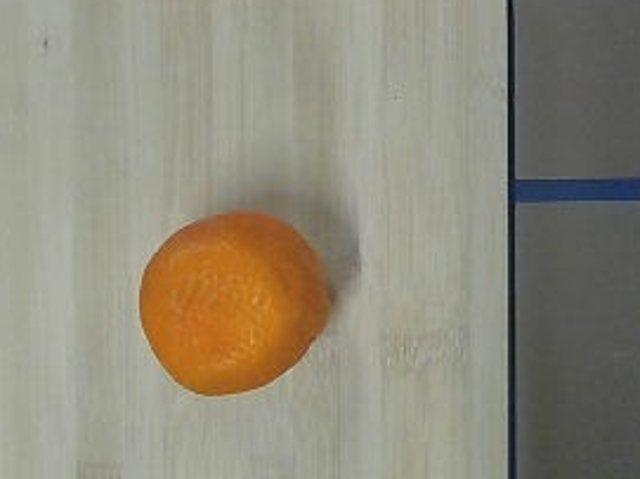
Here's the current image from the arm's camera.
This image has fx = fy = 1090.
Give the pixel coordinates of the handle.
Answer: Handle not visible
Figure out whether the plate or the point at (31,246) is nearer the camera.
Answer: Not in view
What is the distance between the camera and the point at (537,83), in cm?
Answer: 47.3cm
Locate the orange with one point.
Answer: (234,300)
